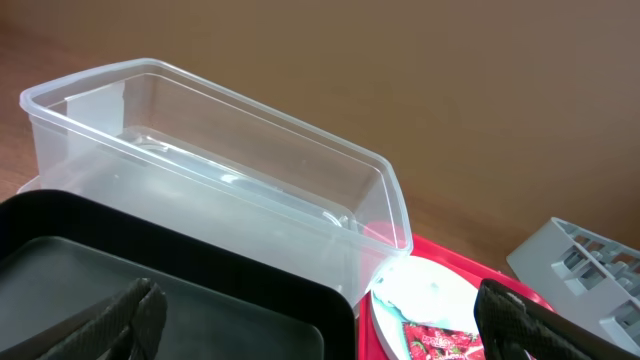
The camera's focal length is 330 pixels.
1. Distance from camera to the spot at pixel [194, 145]: does it exceed 18 centimetres? Reply YES or NO.
YES
2. Along the viewing direction, how far away is the spot at pixel [82, 263]?
25 centimetres
3. What is the distance between the camera and the spot at pixel [357, 321]?
30 centimetres
4. How much distance separates the camera from the spot at pixel [289, 148]?
41 centimetres
5. Estimate depth: the spot at pixel [580, 304].
42 centimetres
6. Work out how far the spot at pixel [365, 228] is from the camera's viewpoint.
38 centimetres
7. Would you say the spot at pixel [197, 135] lies more than 30 centimetres from where the camera is? Reply YES or NO.
YES
